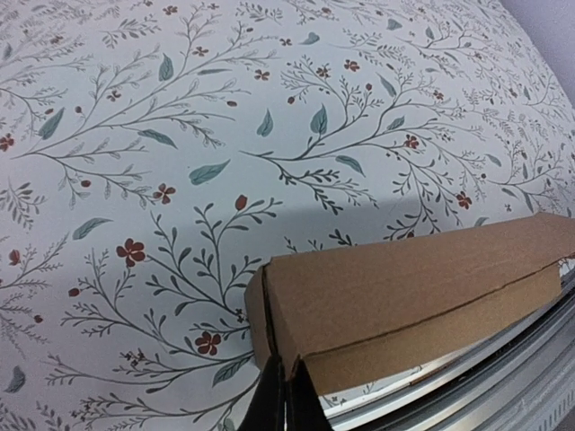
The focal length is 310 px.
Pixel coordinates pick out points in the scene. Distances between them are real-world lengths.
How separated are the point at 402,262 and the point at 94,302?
183 mm

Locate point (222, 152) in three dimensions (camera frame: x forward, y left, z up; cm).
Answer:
(21.9, 4.6, 4.3)

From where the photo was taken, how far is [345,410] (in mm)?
62

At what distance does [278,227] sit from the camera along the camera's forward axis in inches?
8.23

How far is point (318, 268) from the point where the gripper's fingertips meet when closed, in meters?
0.037

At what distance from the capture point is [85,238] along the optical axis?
7.06 inches

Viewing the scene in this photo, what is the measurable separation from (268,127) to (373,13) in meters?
0.237

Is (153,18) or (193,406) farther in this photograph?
(153,18)

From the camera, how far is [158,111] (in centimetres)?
21.9

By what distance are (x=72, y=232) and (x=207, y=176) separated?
10.6 cm

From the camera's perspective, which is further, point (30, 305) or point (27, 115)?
point (27, 115)

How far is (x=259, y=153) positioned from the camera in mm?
224

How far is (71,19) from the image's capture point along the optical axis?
23.6 centimetres

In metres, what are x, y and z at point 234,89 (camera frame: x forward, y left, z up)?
(0.239, 0.042, 0.101)

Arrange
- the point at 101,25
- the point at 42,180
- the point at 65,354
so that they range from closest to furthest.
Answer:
the point at 65,354
the point at 42,180
the point at 101,25

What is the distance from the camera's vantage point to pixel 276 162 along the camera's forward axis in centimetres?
22.4

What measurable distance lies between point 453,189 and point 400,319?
8.41 inches

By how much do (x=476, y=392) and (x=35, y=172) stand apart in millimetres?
405

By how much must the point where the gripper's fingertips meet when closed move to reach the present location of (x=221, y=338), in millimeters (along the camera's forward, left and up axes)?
(86, 40, -28)

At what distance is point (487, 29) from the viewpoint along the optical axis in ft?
1.294

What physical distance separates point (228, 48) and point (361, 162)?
160mm

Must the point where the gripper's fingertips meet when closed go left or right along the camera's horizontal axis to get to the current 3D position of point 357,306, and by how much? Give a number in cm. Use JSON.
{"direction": "right", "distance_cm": 2.2}

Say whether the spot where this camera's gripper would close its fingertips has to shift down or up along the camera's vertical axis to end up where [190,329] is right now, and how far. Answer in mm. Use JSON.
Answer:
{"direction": "down", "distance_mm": 22}

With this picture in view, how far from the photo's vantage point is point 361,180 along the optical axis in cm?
23.4

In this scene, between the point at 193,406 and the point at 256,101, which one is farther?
the point at 256,101

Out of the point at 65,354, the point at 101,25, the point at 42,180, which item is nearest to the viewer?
the point at 65,354

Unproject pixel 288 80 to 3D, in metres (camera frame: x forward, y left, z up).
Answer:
(0.252, -0.004, 0.115)
